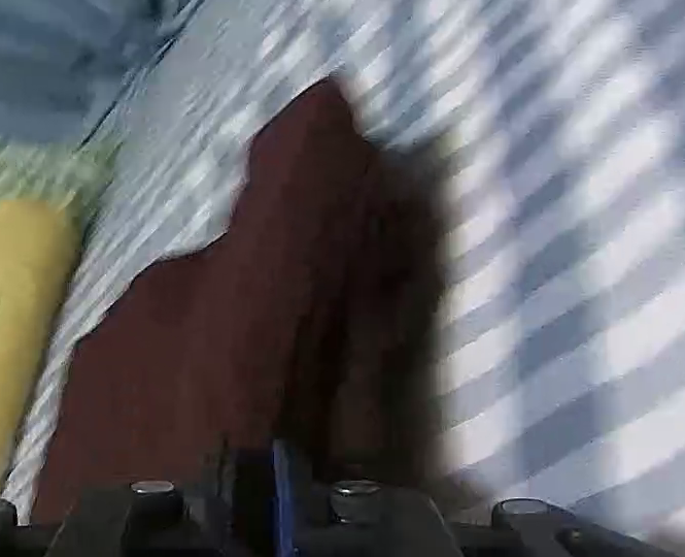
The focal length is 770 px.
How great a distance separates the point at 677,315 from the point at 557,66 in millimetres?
114

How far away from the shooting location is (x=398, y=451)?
0.686ft

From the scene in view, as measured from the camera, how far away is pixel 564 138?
0.220 metres

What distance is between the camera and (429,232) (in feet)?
0.844

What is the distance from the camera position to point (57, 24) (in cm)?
120.6

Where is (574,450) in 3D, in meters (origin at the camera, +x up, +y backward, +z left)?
(-0.038, -0.164, -0.052)

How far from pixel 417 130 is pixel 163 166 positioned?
0.493m

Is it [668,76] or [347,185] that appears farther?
[347,185]

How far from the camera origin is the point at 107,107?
1.448m

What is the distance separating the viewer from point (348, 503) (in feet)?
0.331

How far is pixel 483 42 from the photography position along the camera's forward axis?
292 millimetres

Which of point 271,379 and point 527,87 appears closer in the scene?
point 271,379

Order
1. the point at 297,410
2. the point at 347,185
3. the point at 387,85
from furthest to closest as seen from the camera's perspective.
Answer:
the point at 387,85 > the point at 347,185 > the point at 297,410

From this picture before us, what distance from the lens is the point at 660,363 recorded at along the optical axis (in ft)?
0.505

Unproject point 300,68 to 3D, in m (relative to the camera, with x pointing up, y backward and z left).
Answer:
(0.135, -0.483, 0.026)

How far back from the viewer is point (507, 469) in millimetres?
179

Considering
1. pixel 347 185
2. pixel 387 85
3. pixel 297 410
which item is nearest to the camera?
pixel 297 410

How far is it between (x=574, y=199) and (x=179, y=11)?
111.2 centimetres

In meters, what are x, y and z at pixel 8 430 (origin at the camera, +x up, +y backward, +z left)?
(-0.161, -0.742, 0.346)

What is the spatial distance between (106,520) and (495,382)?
0.132 metres

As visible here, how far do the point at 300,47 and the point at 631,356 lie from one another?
0.398 m

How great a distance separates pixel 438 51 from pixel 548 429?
0.658ft
